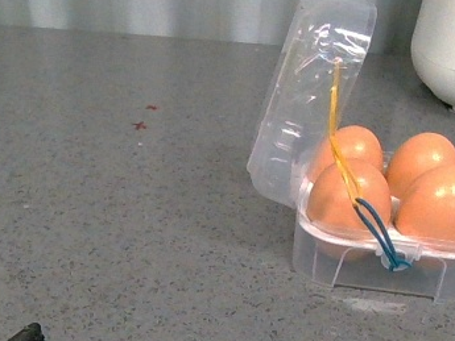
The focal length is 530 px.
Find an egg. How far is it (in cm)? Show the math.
Location: (442, 206)
Edges: (437, 239), (446, 166)
Size in pixels = sqrt((446 - 437)^2 + (239 - 166)^2) = 74 px
Physical size: about 3.7 cm
Distance = focal length * physical size / size in pixels = 530 * 3.7 / 74 = 26.5 cm
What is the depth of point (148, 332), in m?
0.24
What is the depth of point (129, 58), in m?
0.65
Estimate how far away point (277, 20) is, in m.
0.73
